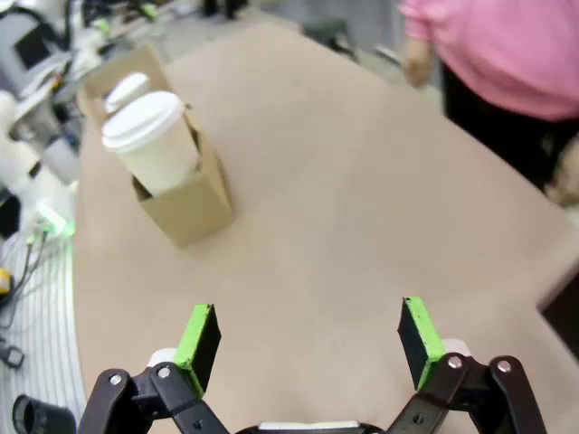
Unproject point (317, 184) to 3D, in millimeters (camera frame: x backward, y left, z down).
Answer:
(-410, -34, -50)

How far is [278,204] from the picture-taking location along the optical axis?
40.7 centimetres

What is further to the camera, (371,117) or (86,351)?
(371,117)

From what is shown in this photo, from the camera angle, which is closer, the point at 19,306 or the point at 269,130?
the point at 269,130

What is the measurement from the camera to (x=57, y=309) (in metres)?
0.59

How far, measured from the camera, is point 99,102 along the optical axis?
334mm

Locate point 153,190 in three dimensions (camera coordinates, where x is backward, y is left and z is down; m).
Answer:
(-0.354, 0.156, -0.039)

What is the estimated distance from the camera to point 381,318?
0.959 feet

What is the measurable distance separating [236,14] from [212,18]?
0.56 metres

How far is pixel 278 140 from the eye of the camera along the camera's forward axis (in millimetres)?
484

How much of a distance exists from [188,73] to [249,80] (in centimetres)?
22.6

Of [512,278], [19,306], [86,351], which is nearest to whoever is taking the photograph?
[512,278]

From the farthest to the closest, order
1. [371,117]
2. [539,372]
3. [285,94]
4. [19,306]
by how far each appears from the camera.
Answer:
[19,306] > [285,94] > [371,117] > [539,372]

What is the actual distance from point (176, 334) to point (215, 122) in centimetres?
38.0

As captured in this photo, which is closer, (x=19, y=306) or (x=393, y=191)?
(x=393, y=191)

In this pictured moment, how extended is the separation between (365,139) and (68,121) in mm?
2153

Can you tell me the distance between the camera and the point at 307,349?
0.961ft

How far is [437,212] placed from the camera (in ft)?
1.12

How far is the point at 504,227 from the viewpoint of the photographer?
30.8 centimetres

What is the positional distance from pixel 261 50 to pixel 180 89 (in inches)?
8.62

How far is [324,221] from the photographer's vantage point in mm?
373

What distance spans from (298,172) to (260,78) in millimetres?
311

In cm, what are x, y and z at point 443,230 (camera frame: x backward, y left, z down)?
(-32.8, -16.5, 0.6)
